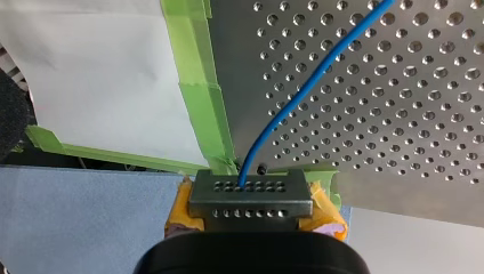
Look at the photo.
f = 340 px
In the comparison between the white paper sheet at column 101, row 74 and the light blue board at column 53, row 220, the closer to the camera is the white paper sheet.
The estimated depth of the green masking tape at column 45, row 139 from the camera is 518 mm.
